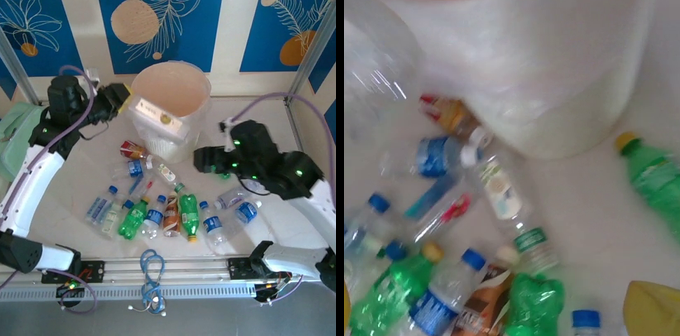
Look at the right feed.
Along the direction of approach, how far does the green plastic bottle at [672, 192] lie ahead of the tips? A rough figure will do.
0.23 m
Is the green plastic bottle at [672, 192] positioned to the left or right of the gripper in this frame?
right
